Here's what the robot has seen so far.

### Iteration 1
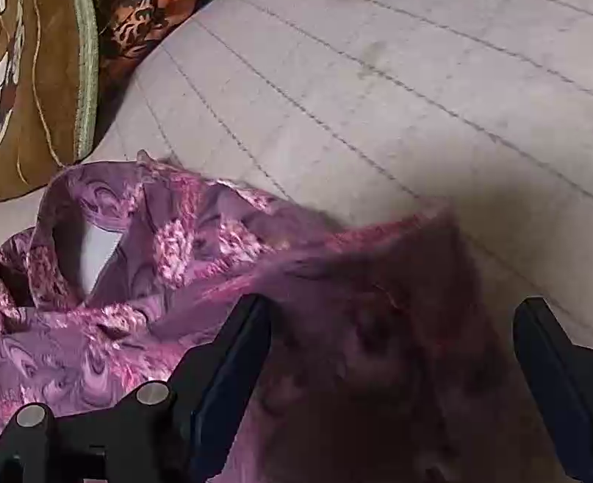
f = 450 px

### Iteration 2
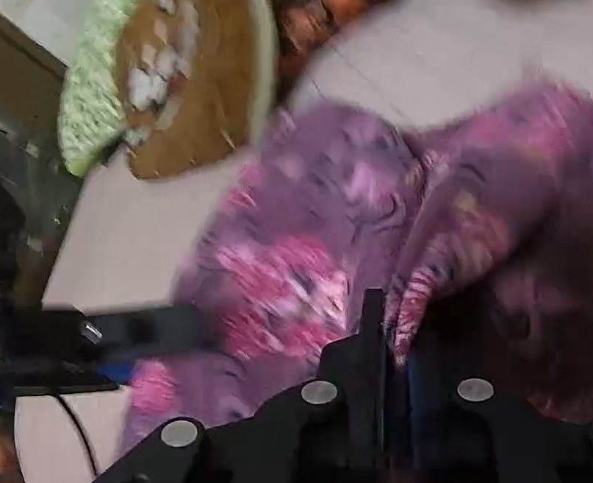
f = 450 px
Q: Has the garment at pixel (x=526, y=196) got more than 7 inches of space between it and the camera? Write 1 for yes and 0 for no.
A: 0
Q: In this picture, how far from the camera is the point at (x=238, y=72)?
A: 15.1 inches
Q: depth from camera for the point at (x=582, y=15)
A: 7.3 inches
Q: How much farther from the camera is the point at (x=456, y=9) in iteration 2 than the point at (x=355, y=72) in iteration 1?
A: 3.1 inches
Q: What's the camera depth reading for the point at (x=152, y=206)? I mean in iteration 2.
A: 21.7 inches
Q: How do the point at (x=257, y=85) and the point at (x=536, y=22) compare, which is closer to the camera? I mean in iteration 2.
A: the point at (x=536, y=22)
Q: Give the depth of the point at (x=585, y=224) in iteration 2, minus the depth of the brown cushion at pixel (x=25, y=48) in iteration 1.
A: -8.5 inches
